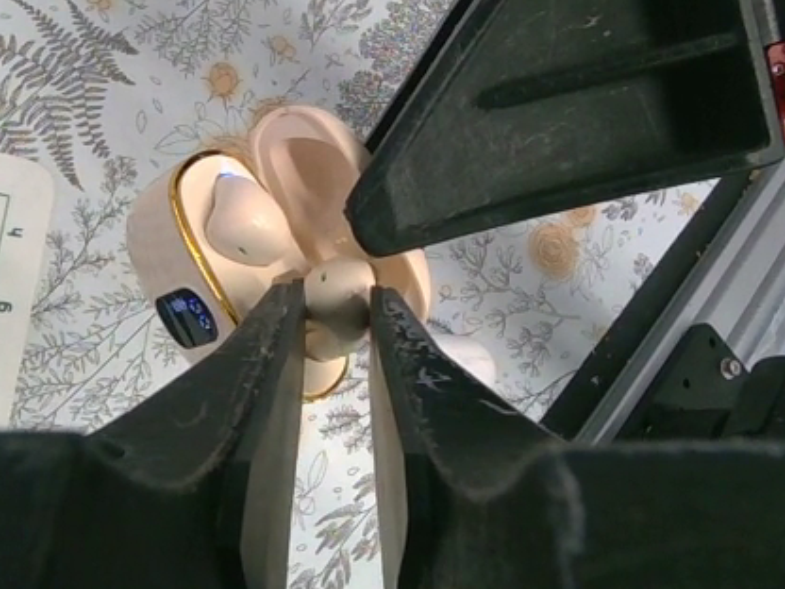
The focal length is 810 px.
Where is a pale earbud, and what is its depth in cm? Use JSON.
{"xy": [250, 231], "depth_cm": 15.1}
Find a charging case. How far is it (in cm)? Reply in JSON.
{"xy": [204, 287], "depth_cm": 14.9}
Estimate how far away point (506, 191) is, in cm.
15.5
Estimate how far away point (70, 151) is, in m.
0.424
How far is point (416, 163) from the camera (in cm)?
15.2
